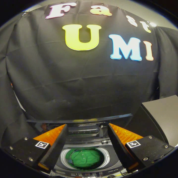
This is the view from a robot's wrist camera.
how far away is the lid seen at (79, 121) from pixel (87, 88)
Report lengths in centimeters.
50.2 cm
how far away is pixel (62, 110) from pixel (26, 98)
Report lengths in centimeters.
35.9 cm
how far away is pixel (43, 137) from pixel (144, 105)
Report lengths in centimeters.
35.0 cm
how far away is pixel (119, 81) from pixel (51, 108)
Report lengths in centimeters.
70.2 cm
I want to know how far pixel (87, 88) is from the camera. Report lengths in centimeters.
70.9 cm
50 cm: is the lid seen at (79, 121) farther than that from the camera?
no
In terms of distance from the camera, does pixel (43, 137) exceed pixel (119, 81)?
no
